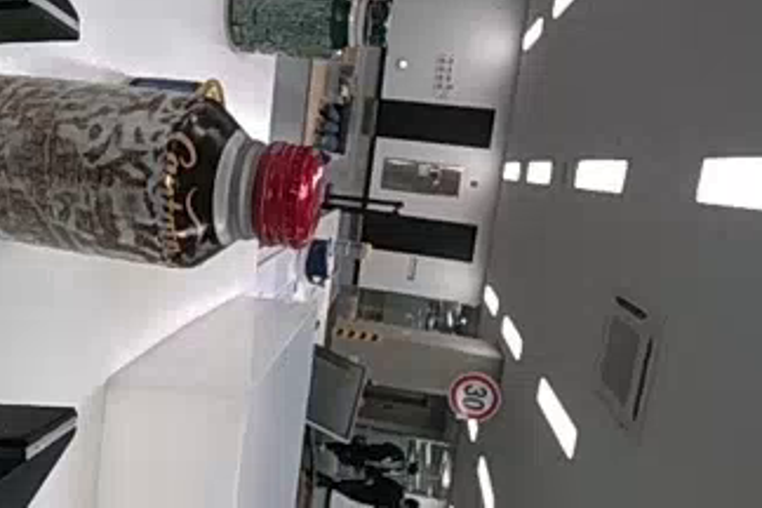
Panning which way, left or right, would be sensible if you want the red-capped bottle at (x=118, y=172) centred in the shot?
left
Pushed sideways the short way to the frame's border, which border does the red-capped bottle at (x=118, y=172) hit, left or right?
left
